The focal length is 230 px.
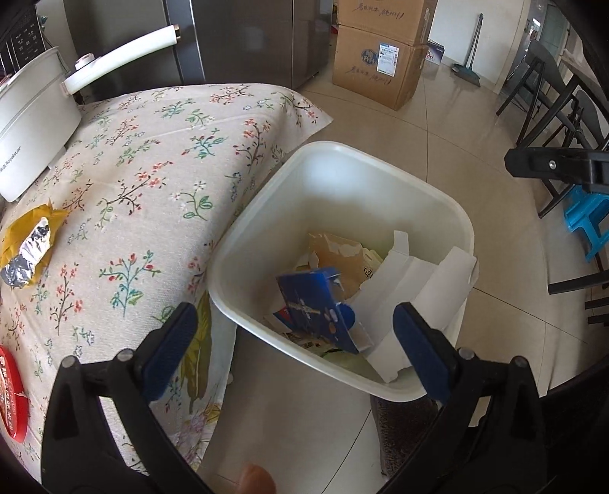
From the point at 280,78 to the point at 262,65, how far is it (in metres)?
0.131

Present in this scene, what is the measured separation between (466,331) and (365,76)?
949 mm

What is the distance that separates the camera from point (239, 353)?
38.3 cm

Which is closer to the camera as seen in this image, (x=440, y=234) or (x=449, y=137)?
(x=440, y=234)

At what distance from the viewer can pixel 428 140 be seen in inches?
27.84

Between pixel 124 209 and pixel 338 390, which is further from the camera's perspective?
pixel 338 390

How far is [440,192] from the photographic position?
0.230 m

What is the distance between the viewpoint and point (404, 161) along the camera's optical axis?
63.7 cm

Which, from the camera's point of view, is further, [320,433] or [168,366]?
[320,433]

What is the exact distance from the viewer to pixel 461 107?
3.083 ft

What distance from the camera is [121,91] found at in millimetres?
431

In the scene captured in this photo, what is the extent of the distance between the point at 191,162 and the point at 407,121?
0.885 m

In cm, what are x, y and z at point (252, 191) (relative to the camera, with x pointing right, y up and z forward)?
(-3.9, 4.4, 20.8)

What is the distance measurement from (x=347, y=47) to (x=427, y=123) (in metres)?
0.452

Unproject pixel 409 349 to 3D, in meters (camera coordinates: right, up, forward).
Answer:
(0.049, -0.047, 0.083)

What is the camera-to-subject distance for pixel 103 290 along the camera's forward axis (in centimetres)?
11.9

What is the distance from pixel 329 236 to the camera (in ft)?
1.201
